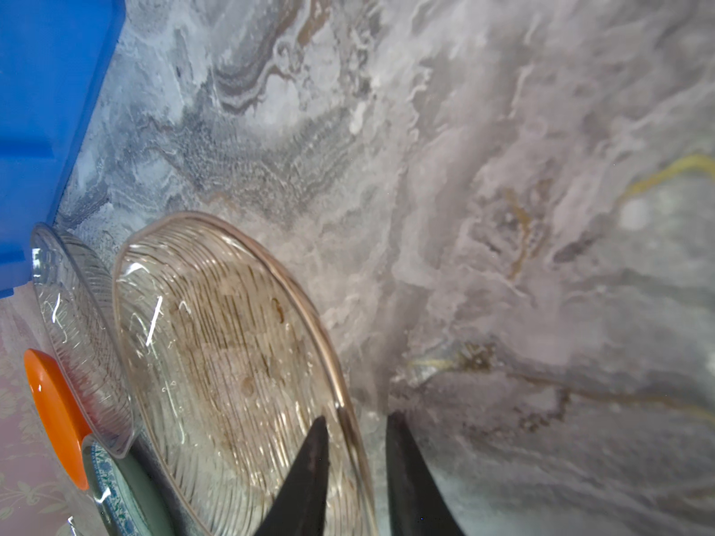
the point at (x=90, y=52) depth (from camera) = 130 millimetres
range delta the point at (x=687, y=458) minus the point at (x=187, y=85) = -53 millimetres
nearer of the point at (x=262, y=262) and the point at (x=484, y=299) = the point at (x=484, y=299)
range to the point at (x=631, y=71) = 51 millimetres
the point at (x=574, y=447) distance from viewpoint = 70 millimetres
